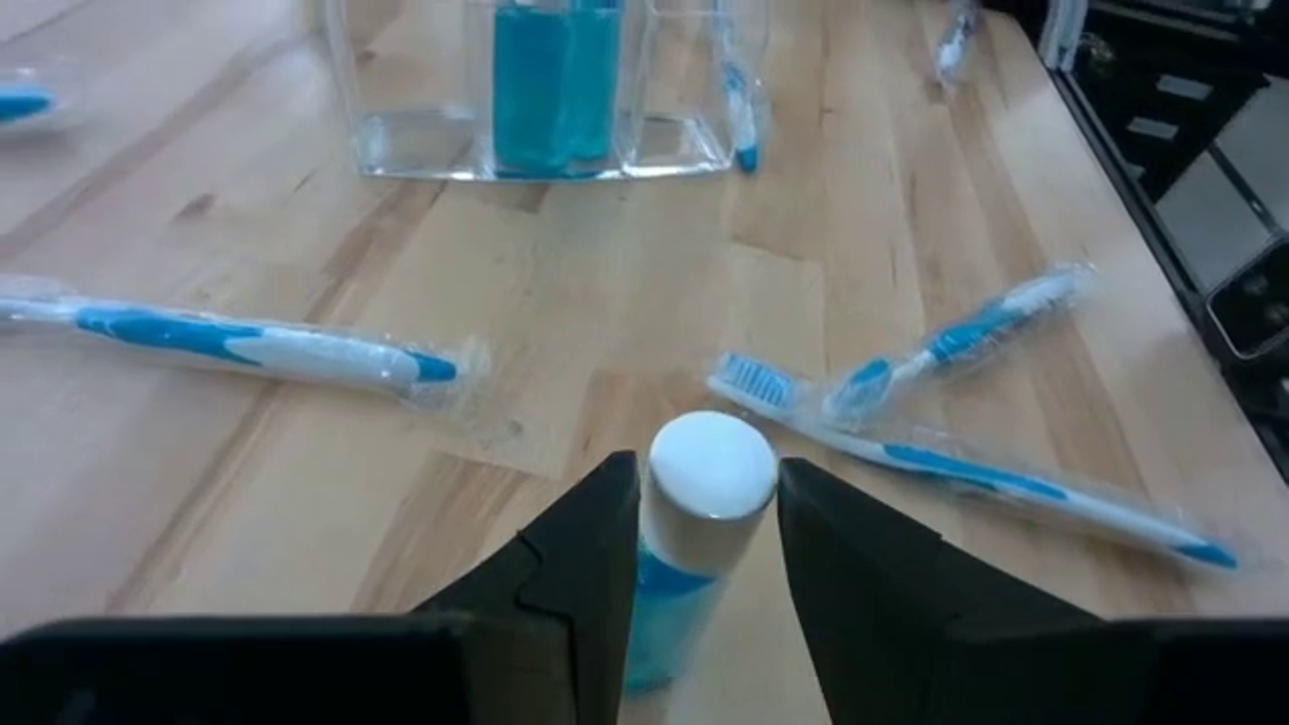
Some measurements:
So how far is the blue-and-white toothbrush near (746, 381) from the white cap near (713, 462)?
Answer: 12.3 cm
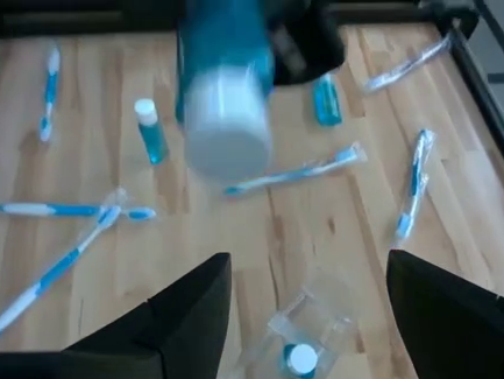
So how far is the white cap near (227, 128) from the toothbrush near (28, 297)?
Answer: 41.5 cm
